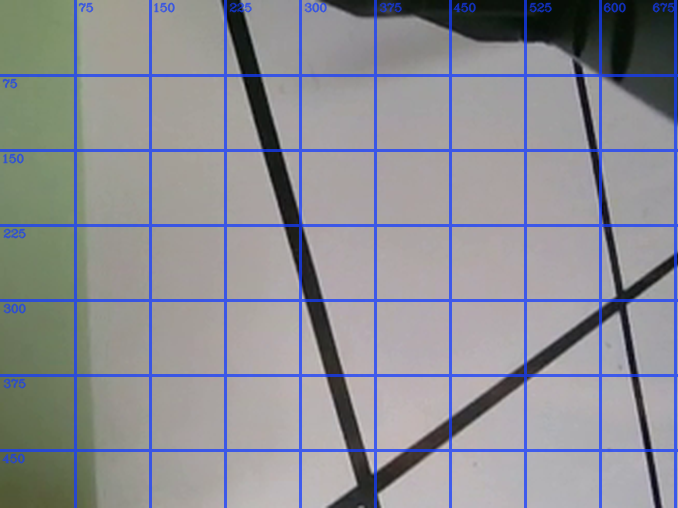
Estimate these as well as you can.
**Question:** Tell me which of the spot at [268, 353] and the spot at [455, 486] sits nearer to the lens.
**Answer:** The spot at [268, 353]

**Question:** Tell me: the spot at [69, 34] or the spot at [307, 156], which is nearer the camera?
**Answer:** The spot at [69, 34]

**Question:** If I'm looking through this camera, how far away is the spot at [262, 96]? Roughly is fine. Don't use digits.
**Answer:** Five inches

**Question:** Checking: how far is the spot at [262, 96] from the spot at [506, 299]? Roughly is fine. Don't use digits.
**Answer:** Three inches

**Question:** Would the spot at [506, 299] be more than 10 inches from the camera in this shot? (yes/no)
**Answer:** No

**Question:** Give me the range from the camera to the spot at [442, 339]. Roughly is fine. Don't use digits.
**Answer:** Six inches

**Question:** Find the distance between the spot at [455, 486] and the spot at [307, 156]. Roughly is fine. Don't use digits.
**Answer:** Three inches

